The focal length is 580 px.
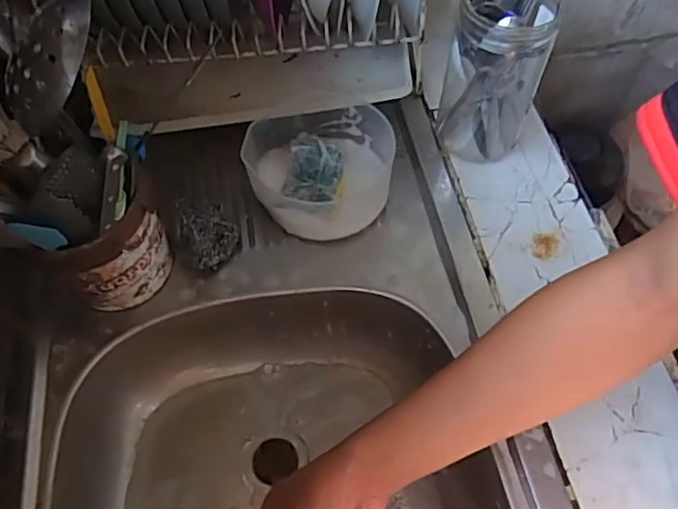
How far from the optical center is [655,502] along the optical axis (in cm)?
46.6

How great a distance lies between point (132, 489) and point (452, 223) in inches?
16.42

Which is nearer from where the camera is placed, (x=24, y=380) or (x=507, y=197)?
(x=24, y=380)

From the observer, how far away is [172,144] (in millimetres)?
640

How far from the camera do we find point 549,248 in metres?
0.583

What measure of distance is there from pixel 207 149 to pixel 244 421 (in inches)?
11.83

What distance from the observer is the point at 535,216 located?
60.4cm

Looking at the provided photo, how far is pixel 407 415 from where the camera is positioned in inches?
16.21

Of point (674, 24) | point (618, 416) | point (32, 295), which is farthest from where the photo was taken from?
point (674, 24)

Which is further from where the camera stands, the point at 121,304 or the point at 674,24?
the point at 674,24

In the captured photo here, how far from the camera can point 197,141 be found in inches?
25.60

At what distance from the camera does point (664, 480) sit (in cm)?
47.5

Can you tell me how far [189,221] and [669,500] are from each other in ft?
1.561

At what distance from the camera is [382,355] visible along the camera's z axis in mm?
636

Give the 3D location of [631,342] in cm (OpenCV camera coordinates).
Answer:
(17.9, 5.4, 36.6)

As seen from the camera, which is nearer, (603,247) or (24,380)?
(24,380)

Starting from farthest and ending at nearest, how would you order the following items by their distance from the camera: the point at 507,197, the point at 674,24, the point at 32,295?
the point at 674,24 → the point at 507,197 → the point at 32,295

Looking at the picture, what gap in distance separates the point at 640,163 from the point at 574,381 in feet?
2.132

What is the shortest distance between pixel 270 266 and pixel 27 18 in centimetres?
29.7

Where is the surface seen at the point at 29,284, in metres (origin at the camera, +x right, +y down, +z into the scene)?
(-0.306, 0.029, 0.559)

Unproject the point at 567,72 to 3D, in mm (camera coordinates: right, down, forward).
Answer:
(421, -335, 1097)

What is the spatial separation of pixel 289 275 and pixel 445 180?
0.645 feet

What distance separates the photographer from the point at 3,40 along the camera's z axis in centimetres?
42.4
